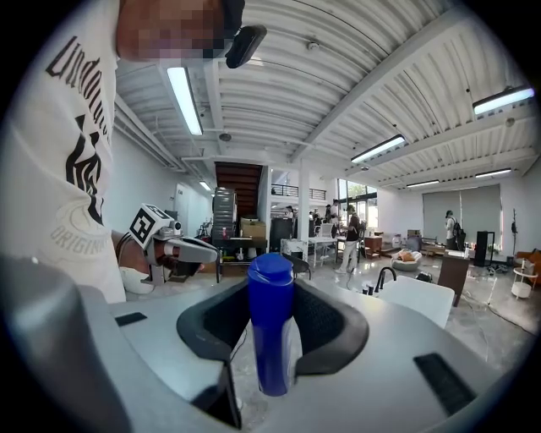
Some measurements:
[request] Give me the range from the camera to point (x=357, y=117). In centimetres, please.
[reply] Somewhere near 155.3 centimetres.
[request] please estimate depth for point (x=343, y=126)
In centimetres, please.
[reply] 184.5 centimetres from the camera.
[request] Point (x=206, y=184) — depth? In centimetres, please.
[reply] Approximately 455.8 centimetres.
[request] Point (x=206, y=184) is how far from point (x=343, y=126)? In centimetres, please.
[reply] Around 471.5 centimetres.
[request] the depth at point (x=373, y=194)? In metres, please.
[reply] Somewhere near 5.468 metres.
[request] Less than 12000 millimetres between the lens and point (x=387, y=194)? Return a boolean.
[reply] true
